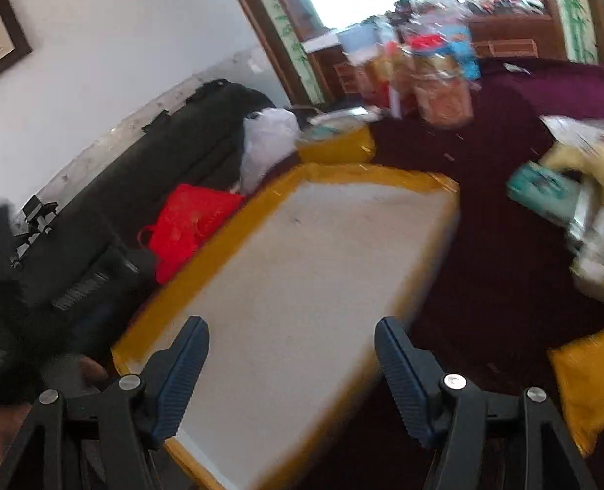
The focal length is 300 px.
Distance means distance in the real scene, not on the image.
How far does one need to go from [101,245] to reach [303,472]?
109.4 cm

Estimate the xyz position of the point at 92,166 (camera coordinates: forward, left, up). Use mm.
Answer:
(1058, 919, 343)

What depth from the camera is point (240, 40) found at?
1.433 metres

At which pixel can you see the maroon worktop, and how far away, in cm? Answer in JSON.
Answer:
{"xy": [504, 265], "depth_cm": 19.2}

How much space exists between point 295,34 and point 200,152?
0.911m

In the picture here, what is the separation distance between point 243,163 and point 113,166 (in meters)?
0.583

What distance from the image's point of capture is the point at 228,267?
0.289 metres

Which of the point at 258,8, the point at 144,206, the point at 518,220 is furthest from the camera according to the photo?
the point at 258,8

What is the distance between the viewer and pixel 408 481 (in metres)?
0.118

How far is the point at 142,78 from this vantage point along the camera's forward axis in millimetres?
1138

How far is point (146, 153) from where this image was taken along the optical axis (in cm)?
109.8

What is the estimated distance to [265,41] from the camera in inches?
55.30

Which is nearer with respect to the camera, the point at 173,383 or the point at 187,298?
the point at 173,383

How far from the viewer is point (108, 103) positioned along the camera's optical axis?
3.438 ft

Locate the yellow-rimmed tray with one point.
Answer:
(307,283)

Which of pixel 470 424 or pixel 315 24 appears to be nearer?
pixel 470 424

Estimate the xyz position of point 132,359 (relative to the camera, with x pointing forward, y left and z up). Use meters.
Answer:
(0.228, 0.153, -0.105)

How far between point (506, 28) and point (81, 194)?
1.818 m

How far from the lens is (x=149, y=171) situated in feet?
3.579
